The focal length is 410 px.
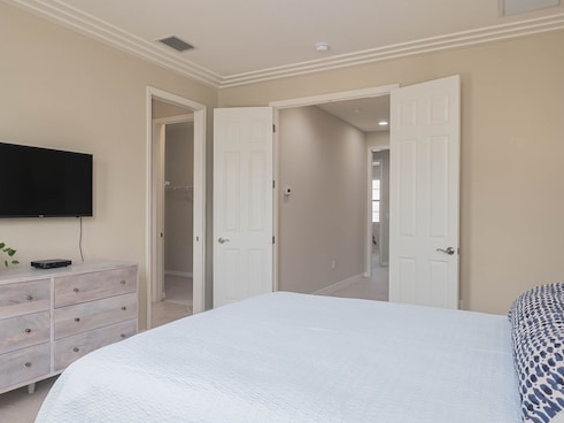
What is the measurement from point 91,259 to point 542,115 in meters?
3.80

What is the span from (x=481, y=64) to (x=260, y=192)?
2353 millimetres

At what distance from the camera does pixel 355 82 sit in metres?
4.11

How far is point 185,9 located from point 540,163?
3000 millimetres

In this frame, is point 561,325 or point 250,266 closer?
point 561,325

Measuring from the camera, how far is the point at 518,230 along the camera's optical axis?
135 inches

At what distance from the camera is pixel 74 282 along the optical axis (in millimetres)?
2709

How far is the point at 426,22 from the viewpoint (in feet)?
10.7

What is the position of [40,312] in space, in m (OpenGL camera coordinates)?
(-1.49, -0.62, -2.51)

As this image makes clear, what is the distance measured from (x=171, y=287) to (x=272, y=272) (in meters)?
2.64

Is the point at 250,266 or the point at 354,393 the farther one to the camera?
the point at 250,266

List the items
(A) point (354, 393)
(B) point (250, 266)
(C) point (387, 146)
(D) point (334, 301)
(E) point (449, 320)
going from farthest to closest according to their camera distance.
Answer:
1. (C) point (387, 146)
2. (B) point (250, 266)
3. (D) point (334, 301)
4. (E) point (449, 320)
5. (A) point (354, 393)

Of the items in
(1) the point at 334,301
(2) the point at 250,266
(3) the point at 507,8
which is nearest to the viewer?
(1) the point at 334,301

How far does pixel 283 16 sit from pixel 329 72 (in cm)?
122

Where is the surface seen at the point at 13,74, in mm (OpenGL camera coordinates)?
(-1846, 943, -2748)

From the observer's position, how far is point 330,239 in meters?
6.22

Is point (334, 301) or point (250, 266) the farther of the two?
point (250, 266)

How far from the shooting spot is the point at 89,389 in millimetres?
1312

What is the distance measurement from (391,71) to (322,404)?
3498 mm

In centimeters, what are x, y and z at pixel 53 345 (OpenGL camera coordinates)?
(-146, -85, -259)

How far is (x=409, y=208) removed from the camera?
146 inches

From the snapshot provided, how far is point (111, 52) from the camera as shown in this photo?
347 cm

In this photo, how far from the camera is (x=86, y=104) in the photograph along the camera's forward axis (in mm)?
3260
